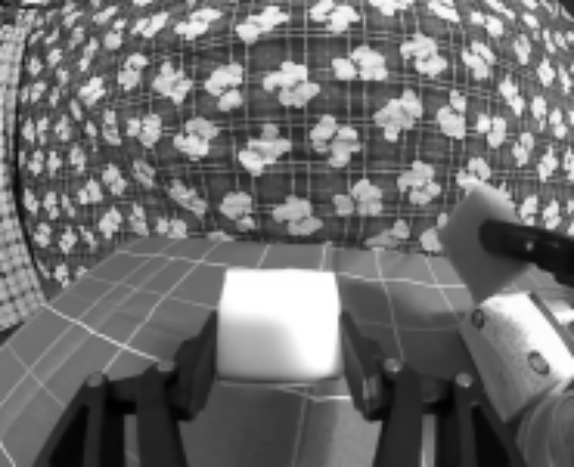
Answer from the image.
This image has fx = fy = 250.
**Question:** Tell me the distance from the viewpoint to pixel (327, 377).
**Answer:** 9.0 cm

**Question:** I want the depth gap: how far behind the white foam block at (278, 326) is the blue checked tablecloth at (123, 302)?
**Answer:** 15.4 cm

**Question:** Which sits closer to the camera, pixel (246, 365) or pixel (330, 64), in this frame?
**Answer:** pixel (246, 365)

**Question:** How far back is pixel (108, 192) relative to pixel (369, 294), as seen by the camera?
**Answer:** 15.8 cm

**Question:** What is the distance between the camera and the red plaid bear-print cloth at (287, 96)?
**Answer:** 31.2 cm

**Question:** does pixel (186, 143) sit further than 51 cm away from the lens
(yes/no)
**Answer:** no

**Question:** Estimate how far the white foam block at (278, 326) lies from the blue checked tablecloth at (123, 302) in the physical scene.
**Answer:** 25.7 cm

